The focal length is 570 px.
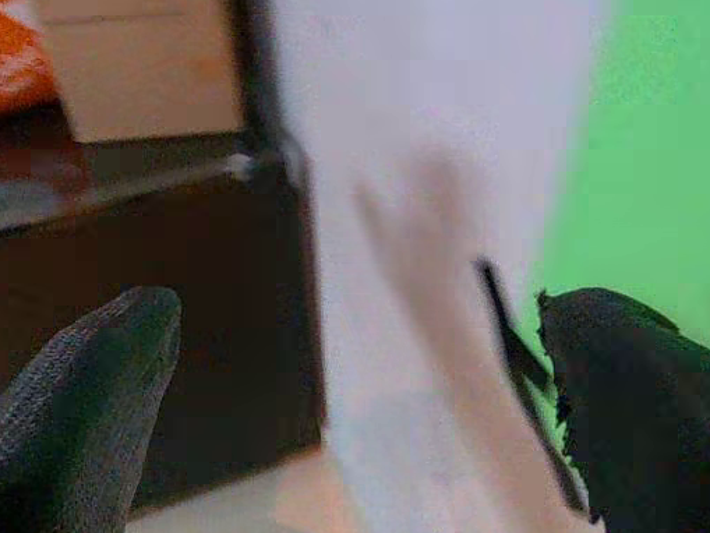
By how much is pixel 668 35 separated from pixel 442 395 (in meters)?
0.286

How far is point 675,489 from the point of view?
0.229ft

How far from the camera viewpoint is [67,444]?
0.195ft

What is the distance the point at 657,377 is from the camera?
0.074 meters

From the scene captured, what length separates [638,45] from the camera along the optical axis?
0.538 ft

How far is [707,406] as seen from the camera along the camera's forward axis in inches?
2.65

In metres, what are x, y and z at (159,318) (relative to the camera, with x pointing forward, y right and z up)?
(0.089, -0.031, -0.009)

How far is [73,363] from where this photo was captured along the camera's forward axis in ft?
0.221

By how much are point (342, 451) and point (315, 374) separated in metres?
0.127

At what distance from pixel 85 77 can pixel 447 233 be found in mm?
394

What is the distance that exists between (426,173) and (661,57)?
16.8cm

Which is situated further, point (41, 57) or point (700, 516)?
point (41, 57)

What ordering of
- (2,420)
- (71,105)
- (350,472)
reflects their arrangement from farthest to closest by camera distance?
(350,472)
(71,105)
(2,420)

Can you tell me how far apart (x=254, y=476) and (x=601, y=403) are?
2.845 feet

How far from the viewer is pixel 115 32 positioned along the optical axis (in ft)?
1.583

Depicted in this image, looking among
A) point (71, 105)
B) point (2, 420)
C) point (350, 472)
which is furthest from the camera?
point (350, 472)

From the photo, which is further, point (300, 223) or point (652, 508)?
point (300, 223)

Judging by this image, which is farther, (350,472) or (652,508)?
(350,472)

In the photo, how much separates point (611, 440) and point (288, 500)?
85.0cm

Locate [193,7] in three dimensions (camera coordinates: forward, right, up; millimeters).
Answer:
(477, -141, 226)

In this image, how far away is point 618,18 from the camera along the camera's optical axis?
0.549 ft

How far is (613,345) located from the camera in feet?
0.277

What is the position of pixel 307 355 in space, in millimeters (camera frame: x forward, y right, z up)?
(744, -63, -118)
